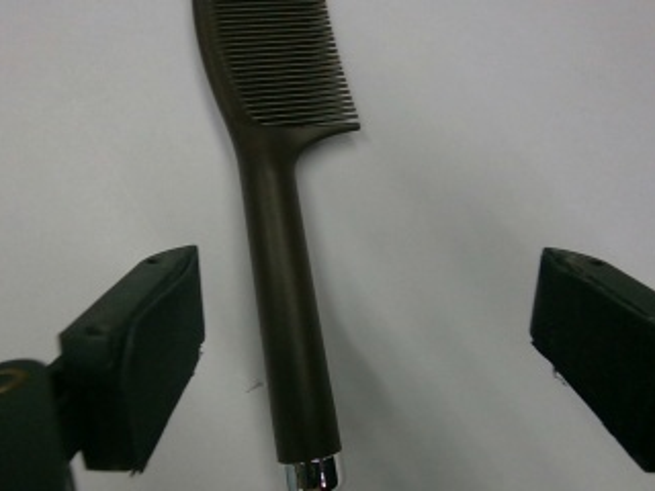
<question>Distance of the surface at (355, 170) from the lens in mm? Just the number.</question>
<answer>163</answer>
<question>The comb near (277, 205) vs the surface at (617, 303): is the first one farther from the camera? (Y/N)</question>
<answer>Y</answer>
